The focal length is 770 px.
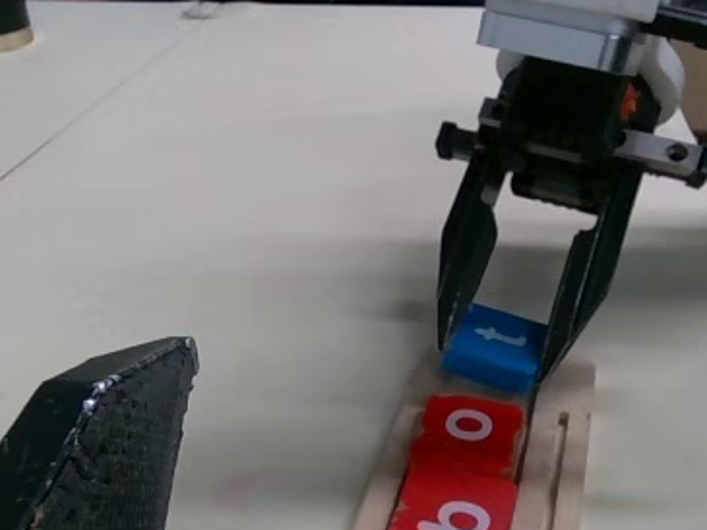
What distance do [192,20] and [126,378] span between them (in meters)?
0.710

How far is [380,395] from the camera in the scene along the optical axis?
0.889 ft

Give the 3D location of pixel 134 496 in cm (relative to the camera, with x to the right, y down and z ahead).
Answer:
(-2.3, 2.5, 8.1)

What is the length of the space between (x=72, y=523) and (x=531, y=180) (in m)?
0.235

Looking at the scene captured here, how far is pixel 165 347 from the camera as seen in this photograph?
0.096 m

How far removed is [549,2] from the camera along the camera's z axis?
21.8 centimetres

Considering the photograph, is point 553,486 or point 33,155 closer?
point 553,486

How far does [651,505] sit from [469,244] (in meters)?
0.106

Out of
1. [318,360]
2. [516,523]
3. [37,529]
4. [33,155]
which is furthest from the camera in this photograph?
[33,155]

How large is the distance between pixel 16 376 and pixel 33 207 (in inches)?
5.68

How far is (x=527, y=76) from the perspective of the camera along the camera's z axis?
0.258 m

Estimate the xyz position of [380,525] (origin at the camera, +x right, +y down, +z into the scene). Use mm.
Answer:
(8, 74, 213)

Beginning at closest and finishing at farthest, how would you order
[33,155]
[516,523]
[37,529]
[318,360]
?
[37,529]
[516,523]
[318,360]
[33,155]

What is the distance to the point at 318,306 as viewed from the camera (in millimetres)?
321

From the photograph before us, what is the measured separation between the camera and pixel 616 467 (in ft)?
0.779

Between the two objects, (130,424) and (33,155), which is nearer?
(130,424)

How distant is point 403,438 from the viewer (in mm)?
243

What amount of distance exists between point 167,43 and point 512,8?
50.6cm

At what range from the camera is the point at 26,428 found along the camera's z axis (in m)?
0.070

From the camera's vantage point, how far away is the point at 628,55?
0.712ft

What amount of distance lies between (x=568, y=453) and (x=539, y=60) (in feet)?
0.428

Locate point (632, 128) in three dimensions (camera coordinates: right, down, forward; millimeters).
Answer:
(98, -48, 267)
